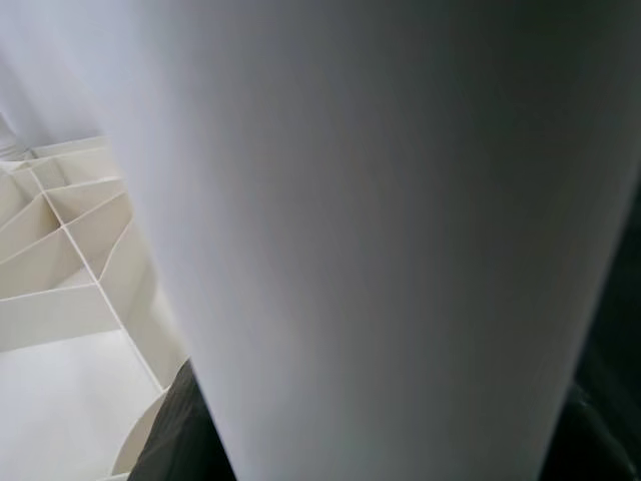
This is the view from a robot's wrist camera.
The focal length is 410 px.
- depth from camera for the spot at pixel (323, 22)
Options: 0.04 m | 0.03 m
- 0.04 m
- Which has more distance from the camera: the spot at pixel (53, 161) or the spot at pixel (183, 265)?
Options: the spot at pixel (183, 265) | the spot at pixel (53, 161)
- the spot at pixel (53, 161)
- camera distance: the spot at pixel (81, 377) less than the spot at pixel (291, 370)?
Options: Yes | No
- No
